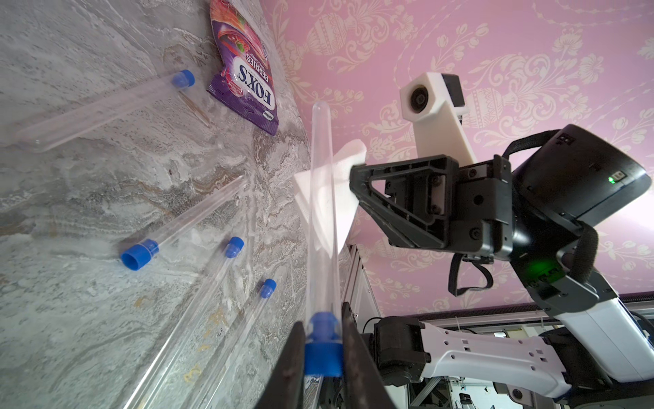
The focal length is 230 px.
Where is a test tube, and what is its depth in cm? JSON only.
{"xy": [141, 252], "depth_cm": 16.8}
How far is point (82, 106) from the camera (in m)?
0.168
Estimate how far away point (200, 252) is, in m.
0.226
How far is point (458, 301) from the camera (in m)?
0.695
